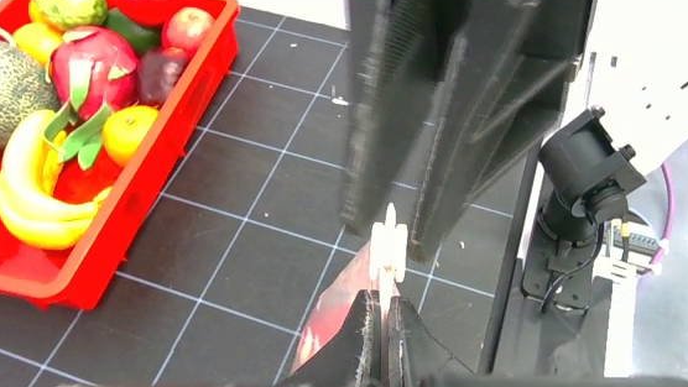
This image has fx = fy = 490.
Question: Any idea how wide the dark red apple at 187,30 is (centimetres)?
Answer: About 4.8 centimetres

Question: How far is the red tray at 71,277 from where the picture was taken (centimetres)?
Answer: About 42.2 centimetres

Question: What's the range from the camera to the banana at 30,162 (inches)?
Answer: About 19.6 inches

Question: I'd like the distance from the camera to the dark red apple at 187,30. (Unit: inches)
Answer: About 23.5 inches

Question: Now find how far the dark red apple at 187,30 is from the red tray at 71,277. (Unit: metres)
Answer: About 0.343 metres

